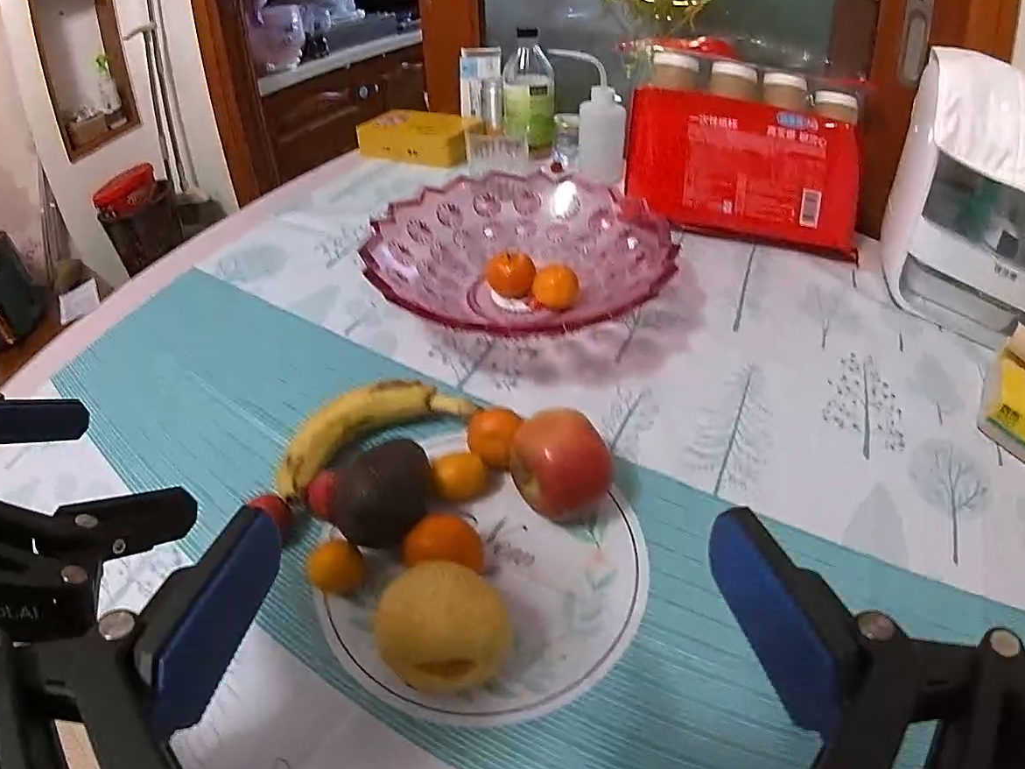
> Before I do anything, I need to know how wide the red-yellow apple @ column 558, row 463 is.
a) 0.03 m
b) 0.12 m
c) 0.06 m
c)
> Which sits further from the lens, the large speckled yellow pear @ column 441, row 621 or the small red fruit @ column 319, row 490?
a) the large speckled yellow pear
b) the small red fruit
b)
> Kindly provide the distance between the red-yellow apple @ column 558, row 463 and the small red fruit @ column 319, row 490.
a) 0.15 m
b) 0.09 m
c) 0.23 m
a)
